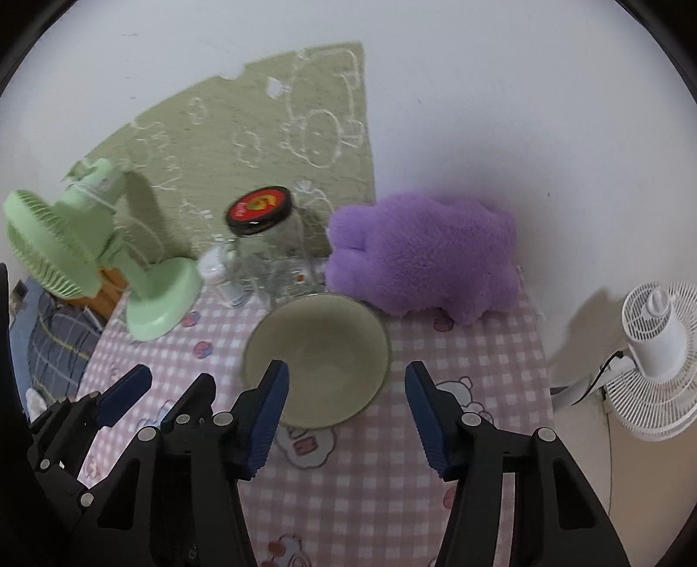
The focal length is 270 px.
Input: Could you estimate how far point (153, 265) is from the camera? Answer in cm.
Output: 45.8 cm
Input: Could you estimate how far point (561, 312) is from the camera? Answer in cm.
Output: 41.3 cm
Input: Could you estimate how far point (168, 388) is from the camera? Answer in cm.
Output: 28.1 cm
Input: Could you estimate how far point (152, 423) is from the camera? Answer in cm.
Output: 25.0 cm
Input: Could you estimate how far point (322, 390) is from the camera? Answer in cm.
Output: 23.5 cm
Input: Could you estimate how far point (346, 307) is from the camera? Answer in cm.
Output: 24.5 cm
